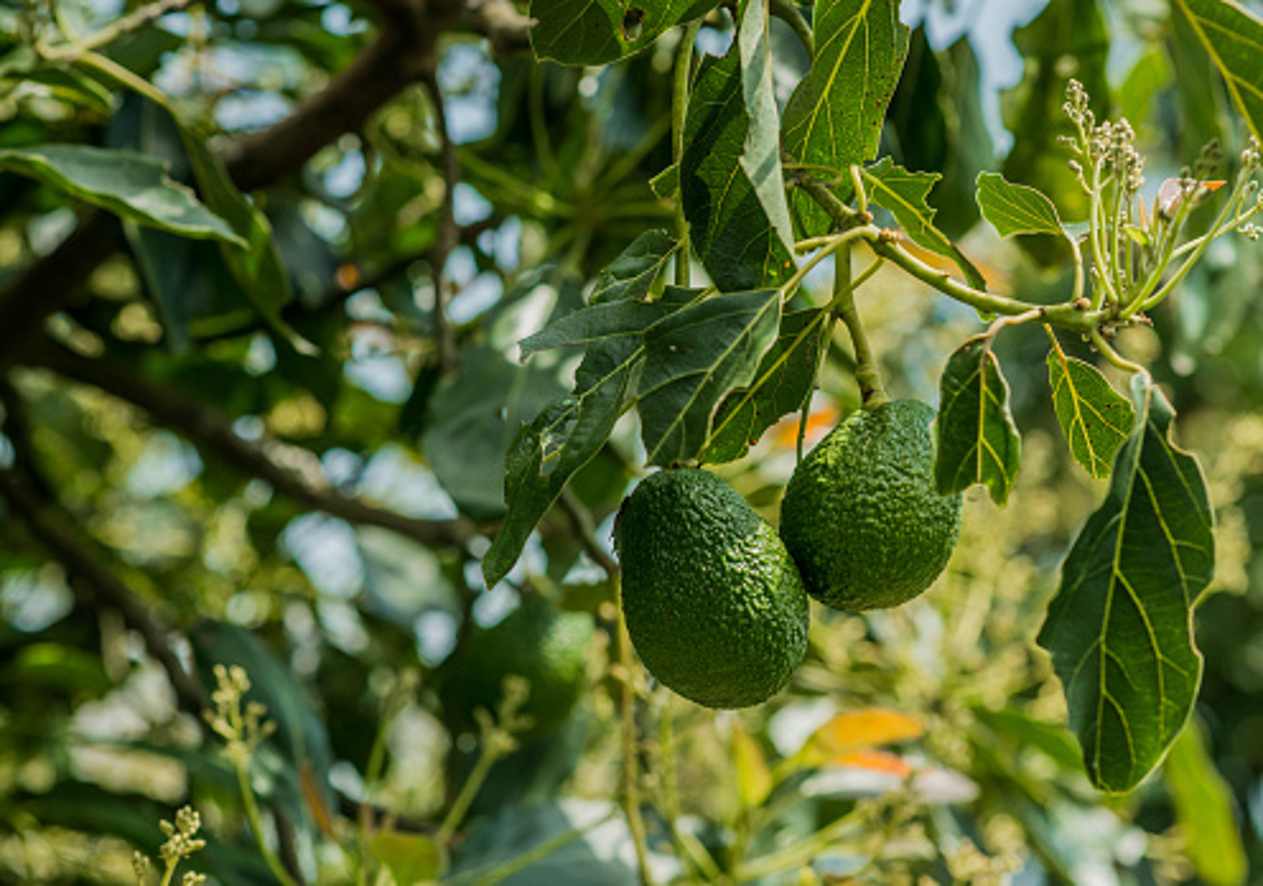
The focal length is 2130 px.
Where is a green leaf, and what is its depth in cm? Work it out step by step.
Location: (1136, 602)
Endpoints: (1111, 790), (1152, 383)
Span in pixels = √((1152 - 1111)² + (790 - 383)²) = 409 px
True span ≈ 15.0 cm
Depth = focal length × true span / span in pixels = 2130 × 15.0 / 409 = 78.1 cm
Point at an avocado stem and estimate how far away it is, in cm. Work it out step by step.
Location: (856, 332)
Endpoints: (836, 253), (874, 408)
Span in pixels = √((874 - 836)² + (408 - 253)²) = 160 px
True span ≈ 6.3 cm
Depth = focal length × true span / span in pixels = 2130 × 6.3 / 160 = 83.9 cm
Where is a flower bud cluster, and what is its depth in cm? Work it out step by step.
Location: (238, 716)
Endpoints: (222, 665), (248, 759)
Span in pixels = √((248 - 222)² + (759 - 665)²) = 98 px
True span ≈ 4.7 cm
Depth = focal length × true span / span in pixels = 2130 × 4.7 / 98 = 102.2 cm
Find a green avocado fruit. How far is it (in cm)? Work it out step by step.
Location: (709, 591)
Endpoints: (655, 474), (760, 701)
Span in pixels = √((760 - 655)² + (701 - 474)²) = 250 px
True span ≈ 9.2 cm
Depth = focal length × true span / span in pixels = 2130 × 9.2 / 250 = 78.4 cm
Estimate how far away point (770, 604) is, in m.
0.788
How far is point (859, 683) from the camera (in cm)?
144.7
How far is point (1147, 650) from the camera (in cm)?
78.1
